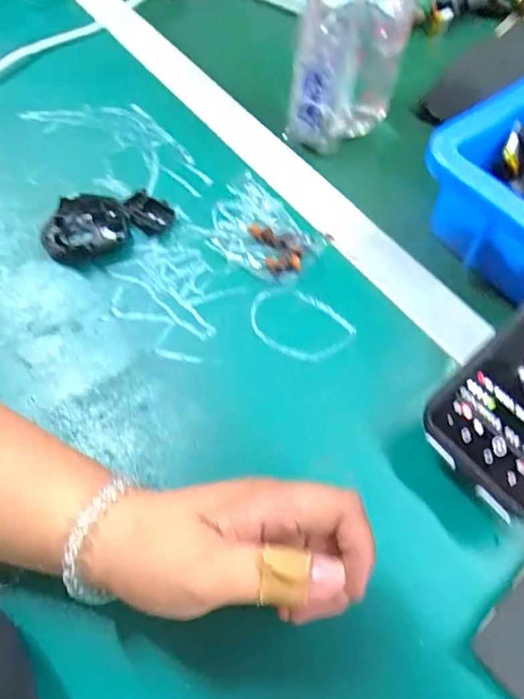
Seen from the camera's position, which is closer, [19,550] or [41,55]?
[19,550]

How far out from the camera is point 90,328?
1.149 ft

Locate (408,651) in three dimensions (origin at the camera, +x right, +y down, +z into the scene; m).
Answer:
(0.073, 0.150, 0.259)

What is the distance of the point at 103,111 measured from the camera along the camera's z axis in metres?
0.450

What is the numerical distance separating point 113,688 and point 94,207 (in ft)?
1.003

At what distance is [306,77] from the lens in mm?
413

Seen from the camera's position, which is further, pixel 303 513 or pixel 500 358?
pixel 500 358

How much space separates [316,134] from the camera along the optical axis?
440mm

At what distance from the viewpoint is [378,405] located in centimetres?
32.0

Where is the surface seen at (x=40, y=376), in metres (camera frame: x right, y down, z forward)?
(-0.142, 0.018, 0.332)

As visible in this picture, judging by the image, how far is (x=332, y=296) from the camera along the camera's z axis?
1.177 feet

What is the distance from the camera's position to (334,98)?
16.35 inches

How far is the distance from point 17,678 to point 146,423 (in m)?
0.138

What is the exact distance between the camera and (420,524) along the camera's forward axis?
0.951ft

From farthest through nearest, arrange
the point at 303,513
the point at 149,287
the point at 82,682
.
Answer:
the point at 149,287
the point at 82,682
the point at 303,513

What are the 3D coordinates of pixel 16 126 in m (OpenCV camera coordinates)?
(-0.217, -0.197, 0.453)

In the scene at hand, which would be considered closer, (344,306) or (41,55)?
(344,306)

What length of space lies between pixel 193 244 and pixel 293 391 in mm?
138

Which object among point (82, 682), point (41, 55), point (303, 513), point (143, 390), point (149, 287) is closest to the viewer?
point (303, 513)

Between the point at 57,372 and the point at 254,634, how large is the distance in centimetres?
19.6

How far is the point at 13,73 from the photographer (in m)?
0.488

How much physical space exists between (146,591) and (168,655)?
73 millimetres

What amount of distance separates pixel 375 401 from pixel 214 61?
0.562 meters
